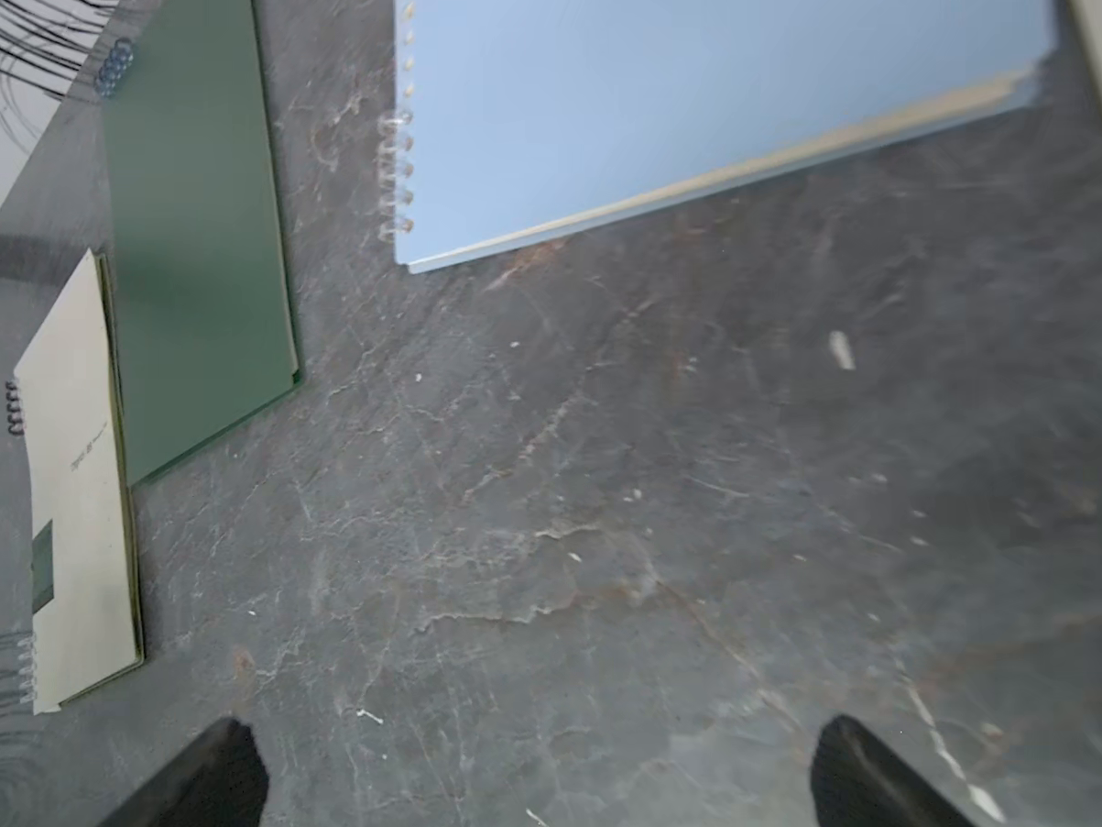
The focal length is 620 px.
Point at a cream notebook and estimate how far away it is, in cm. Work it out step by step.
Position in the image: (88, 646)
Endpoints: (66, 284), (88, 688)
Size in the image = √((88 − 66)² + (688 − 284)²) = 405 px
True size ≈ 26.5 cm
Depth = focal length × true size / size in the image = 620 × 26.5 / 405 = 40.6 cm
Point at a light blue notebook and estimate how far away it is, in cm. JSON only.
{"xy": [674, 24], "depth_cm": 17.2}
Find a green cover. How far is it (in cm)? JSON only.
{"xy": [203, 322], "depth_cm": 33.4}
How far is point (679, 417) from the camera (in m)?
0.17
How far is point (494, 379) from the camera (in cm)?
20.7
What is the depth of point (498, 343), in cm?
20.6
